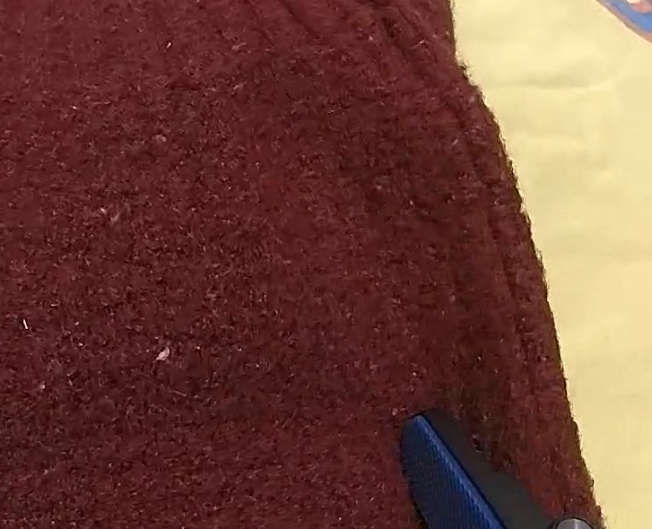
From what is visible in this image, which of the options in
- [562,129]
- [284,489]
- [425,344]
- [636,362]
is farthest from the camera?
[562,129]

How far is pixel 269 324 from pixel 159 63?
71 mm

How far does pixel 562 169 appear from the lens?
0.181m

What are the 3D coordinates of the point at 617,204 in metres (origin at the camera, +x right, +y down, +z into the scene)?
(0.108, -0.020, 0.181)

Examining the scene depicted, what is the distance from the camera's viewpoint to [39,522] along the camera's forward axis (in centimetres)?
8.1

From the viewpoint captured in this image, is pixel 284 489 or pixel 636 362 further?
pixel 636 362

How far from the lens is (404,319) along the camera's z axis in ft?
0.386

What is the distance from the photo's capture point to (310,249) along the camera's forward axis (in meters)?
0.117

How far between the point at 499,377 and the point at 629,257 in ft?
0.306

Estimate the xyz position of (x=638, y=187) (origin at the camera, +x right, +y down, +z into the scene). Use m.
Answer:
(0.125, -0.028, 0.190)

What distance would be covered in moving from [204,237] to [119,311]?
0.023m

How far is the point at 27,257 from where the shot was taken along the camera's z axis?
0.324 feet

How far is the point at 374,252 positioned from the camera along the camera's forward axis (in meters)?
0.121

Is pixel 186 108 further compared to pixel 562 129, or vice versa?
pixel 562 129

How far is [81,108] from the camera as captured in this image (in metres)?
0.116

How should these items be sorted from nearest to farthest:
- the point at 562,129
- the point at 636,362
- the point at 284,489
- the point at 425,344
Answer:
the point at 284,489 < the point at 425,344 < the point at 636,362 < the point at 562,129

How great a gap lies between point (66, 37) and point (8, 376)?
0.090 m

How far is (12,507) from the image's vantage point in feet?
0.264

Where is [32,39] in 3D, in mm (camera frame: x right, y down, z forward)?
(-75, -61, 123)

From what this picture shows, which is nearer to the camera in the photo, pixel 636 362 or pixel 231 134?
pixel 231 134

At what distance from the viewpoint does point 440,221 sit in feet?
0.409

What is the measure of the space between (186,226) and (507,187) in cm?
7.8

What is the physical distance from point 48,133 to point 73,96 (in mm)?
12
